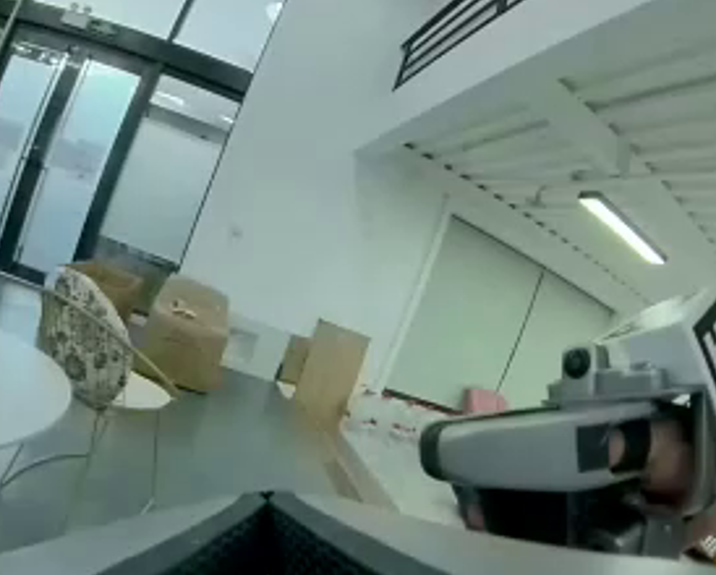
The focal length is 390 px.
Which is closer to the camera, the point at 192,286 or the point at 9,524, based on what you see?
the point at 9,524

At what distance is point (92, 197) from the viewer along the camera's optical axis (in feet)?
10.449

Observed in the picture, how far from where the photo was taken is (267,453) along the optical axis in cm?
223.5

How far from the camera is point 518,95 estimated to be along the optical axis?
2.149 metres

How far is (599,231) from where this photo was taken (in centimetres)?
419.8

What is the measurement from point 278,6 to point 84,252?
330.6 centimetres

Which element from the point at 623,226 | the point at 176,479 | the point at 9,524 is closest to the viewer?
the point at 9,524

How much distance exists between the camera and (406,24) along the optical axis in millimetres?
3967

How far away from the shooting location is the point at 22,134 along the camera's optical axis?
9.254 ft

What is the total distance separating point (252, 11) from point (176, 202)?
2218 mm

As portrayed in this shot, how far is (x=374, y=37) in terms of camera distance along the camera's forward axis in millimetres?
3857

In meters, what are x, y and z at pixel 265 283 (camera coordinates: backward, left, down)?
(-3.683, 0.872, -0.041)

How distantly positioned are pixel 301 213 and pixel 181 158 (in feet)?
4.347

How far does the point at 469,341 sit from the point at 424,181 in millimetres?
1935

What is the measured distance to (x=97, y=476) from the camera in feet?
4.025

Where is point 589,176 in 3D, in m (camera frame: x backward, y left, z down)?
(-3.070, -1.881, -0.881)

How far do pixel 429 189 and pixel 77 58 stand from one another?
12.772 feet

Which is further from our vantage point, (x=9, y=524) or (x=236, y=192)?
(x=236, y=192)

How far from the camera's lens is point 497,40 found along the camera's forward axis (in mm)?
2137

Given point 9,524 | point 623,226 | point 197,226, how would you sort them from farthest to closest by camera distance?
point 197,226, point 623,226, point 9,524

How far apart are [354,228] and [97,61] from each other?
310.3 cm

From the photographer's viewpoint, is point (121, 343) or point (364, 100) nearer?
point (121, 343)

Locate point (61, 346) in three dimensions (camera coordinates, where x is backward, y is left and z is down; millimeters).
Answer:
(-884, 809, 163)
